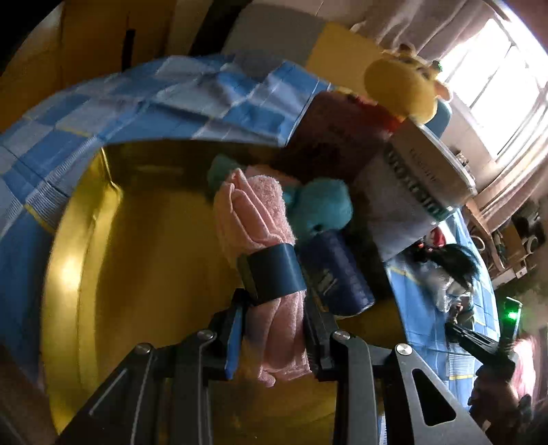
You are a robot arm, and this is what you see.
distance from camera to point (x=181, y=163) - 21.0 centimeters
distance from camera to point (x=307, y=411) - 13.5 centimeters
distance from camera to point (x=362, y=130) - 21.7 centimeters
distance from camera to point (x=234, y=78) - 42.1 centimeters
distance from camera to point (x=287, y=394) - 14.1 centimeters
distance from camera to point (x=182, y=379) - 5.0 centimeters
